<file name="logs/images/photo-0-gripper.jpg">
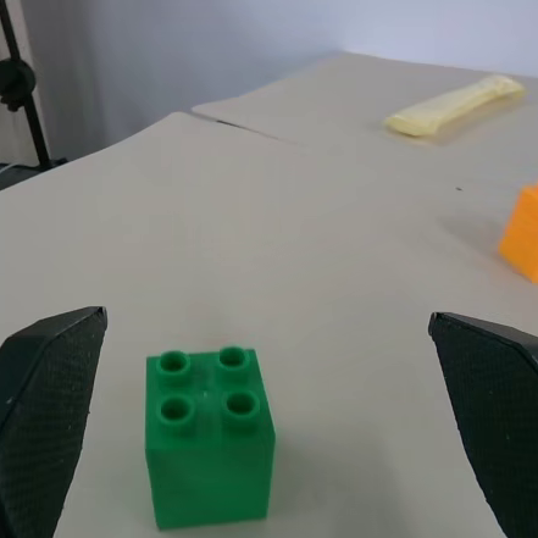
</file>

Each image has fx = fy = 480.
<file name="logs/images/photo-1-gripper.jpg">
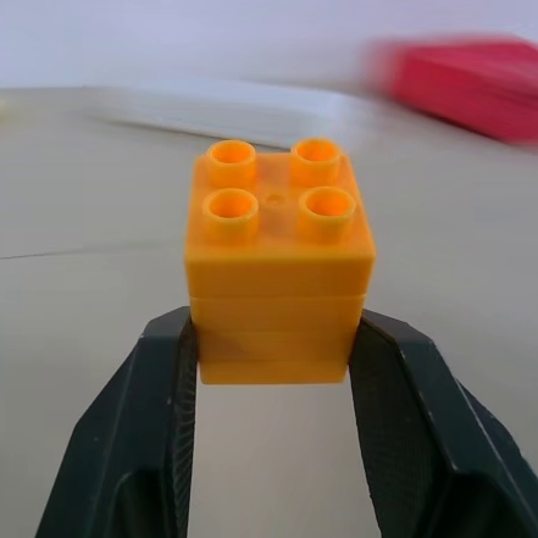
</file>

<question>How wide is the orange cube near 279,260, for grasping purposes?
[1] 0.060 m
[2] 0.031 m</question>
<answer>[2] 0.031 m</answer>
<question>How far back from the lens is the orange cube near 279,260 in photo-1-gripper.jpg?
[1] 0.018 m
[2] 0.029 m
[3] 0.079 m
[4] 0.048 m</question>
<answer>[3] 0.079 m</answer>
